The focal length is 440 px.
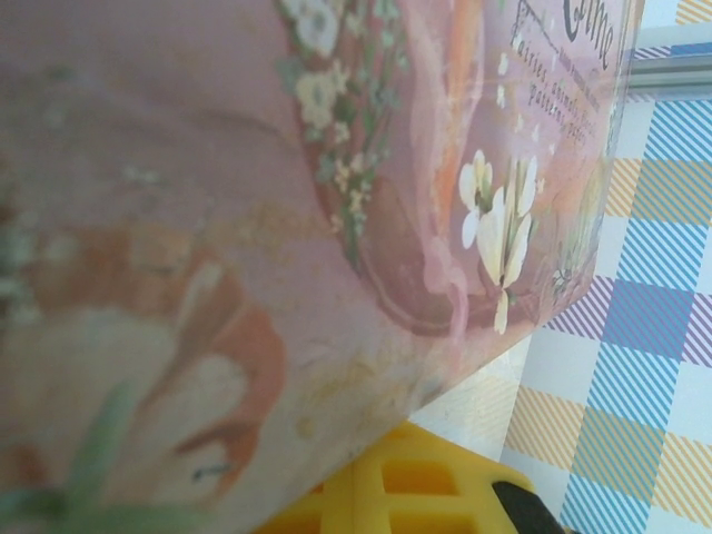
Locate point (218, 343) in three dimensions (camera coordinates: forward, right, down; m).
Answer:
(0.044, -0.013, 0.007)

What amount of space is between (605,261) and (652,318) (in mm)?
93

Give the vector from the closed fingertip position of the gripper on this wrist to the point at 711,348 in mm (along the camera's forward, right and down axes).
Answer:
(428, 436, 62)

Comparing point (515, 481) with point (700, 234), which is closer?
point (515, 481)

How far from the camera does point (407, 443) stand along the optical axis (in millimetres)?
72

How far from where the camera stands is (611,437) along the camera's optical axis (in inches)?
21.59

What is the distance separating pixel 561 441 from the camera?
0.574 metres

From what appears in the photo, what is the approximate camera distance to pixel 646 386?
1.781 feet

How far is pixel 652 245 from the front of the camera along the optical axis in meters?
0.577

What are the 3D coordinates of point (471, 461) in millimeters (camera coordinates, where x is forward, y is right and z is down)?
(68, 19, 30)

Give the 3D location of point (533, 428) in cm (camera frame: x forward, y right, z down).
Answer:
(59.4, 25.2, 22.0)

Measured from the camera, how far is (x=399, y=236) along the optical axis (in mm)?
62

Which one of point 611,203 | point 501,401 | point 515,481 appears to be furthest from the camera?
point 611,203

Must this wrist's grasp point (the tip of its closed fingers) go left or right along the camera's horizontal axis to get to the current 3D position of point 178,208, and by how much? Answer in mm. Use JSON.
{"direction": "left", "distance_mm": 16}

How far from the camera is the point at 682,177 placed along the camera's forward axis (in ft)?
1.901

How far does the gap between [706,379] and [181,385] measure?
66.0cm

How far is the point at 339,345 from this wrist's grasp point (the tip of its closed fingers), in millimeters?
44

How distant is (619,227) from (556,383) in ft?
0.764

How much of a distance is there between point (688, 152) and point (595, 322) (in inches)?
10.23

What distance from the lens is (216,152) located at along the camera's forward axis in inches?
1.59

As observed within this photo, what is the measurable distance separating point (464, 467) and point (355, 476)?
17 mm

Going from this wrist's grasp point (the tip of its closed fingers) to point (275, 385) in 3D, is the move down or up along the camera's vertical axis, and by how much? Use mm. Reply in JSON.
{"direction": "up", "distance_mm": 22}

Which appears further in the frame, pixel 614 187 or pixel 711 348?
pixel 614 187

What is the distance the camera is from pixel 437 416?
0.319 meters

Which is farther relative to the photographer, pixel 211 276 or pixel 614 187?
pixel 614 187

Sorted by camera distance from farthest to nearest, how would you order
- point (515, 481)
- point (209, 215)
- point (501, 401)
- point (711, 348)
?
point (711, 348), point (501, 401), point (515, 481), point (209, 215)
